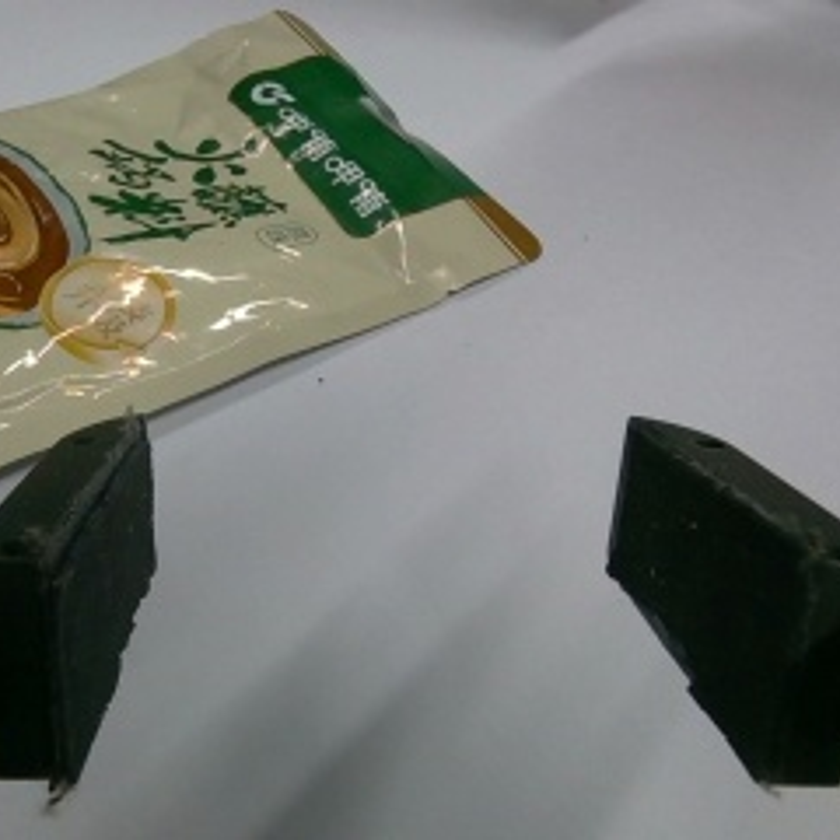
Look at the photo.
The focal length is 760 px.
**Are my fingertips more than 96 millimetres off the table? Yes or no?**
No.

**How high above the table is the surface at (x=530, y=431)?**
0 millimetres.

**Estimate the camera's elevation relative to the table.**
139 millimetres.

